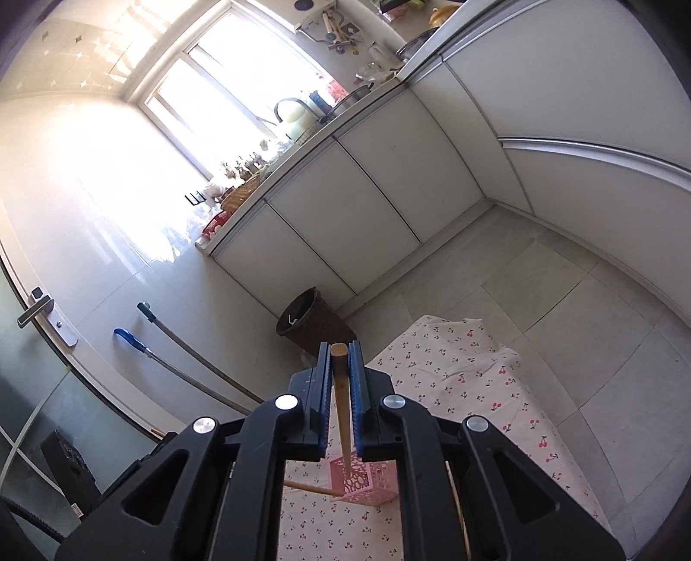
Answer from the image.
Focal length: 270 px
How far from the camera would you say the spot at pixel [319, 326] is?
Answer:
1.08 m
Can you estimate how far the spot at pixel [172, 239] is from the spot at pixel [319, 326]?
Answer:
0.78 m
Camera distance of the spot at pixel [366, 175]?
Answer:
1.06 m
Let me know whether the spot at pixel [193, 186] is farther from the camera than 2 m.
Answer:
no
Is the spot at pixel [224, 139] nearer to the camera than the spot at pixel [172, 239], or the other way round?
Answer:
the spot at pixel [172, 239]
